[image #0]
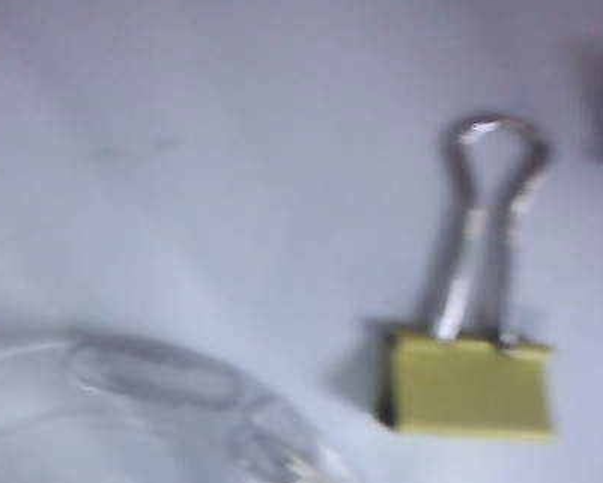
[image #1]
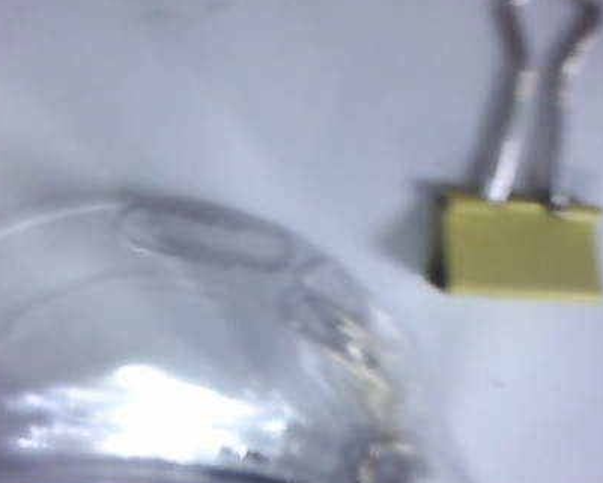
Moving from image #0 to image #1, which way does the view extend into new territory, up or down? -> down
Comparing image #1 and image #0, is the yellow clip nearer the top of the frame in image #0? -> no
